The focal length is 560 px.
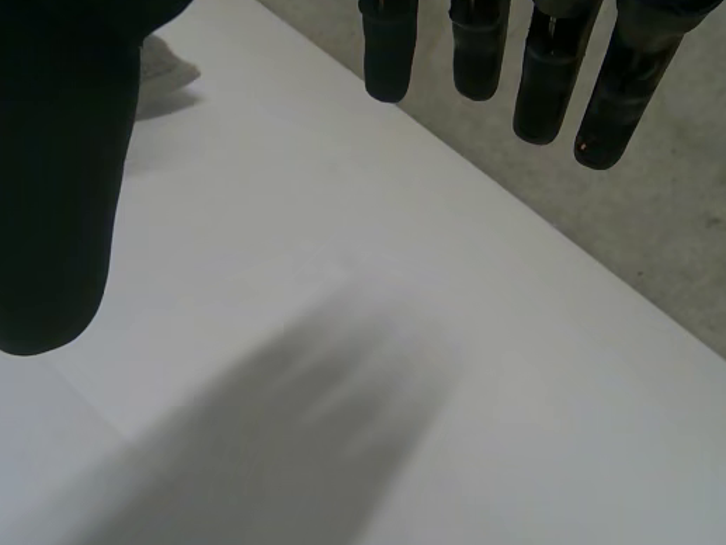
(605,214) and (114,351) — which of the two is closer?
(114,351)

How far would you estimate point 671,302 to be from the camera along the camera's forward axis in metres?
0.614

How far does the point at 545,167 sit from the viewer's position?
2.076 feet

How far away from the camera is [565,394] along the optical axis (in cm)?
38.7

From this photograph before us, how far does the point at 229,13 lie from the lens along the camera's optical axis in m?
0.643

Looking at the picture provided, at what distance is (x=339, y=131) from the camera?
539 millimetres

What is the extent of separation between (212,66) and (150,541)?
0.431m

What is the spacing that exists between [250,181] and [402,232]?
0.414ft

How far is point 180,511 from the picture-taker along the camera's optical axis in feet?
0.672

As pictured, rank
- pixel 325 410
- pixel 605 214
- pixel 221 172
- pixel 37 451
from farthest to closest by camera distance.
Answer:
pixel 605 214 → pixel 221 172 → pixel 325 410 → pixel 37 451

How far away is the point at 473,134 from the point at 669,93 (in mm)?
206

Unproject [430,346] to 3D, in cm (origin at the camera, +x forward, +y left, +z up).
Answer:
(35.2, -4.3, -4.7)

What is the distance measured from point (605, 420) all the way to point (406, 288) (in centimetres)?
17.1

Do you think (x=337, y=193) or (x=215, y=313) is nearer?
(x=215, y=313)

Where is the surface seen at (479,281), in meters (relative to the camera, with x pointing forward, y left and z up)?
(0.448, -0.094, -0.008)

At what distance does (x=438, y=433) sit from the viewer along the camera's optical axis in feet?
0.976

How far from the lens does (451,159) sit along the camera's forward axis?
2.098ft

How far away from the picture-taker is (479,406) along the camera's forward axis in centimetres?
33.1

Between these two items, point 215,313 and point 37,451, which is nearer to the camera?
point 37,451

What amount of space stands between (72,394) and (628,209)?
57.4cm

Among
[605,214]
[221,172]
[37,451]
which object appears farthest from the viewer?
[605,214]

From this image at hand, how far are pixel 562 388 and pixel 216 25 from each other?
497 millimetres

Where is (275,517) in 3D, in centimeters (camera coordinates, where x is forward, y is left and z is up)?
(22.0, 3.5, -9.9)
